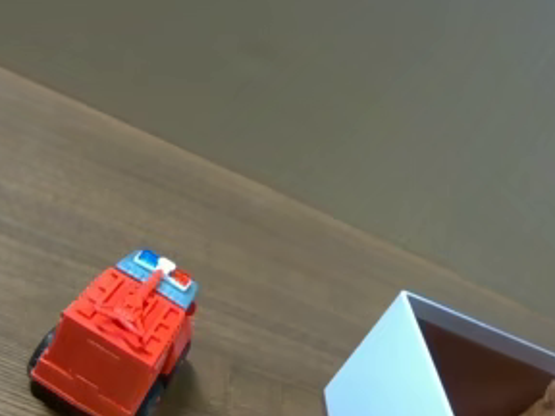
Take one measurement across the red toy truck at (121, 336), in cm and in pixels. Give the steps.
Real size ≈ 8.5 cm
Endpoints: (75, 409), (169, 260)
Apparent size = sqrt((169 - 75)^2 + (409 - 260)^2) = 176 px
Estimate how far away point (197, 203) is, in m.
0.544
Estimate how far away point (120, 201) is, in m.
0.491
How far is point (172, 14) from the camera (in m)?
0.551
